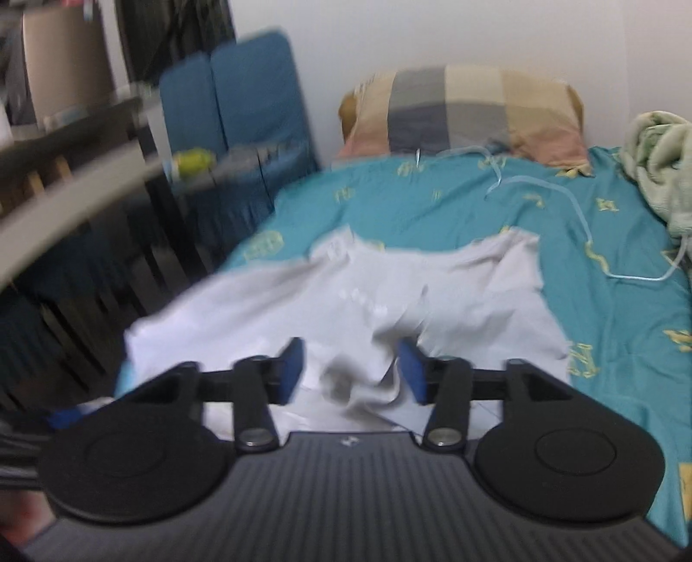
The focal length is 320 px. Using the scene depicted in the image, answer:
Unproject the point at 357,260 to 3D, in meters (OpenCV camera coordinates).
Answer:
(0.008, -0.006, 0.423)

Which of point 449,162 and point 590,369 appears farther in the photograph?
point 449,162

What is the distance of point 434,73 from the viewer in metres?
0.858

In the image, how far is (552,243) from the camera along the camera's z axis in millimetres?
411

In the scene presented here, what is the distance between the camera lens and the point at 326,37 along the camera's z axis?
1013 mm

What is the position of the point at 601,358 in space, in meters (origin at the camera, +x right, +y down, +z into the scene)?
(0.250, 0.092, 0.240)

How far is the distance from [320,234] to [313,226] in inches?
1.72

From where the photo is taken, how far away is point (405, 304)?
0.345m

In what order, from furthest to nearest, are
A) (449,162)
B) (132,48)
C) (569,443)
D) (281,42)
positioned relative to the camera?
(132,48), (281,42), (449,162), (569,443)

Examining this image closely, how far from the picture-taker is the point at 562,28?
0.710 metres

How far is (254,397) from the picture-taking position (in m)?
0.070

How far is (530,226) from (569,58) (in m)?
0.893

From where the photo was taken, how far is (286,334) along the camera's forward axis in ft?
1.021

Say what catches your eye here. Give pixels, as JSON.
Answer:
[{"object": "shirt", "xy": [359, 380]}]

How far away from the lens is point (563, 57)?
2.538 feet

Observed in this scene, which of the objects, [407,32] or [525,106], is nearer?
[525,106]

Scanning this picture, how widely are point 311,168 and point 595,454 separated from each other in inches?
49.81

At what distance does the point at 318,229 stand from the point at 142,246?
1.136 m
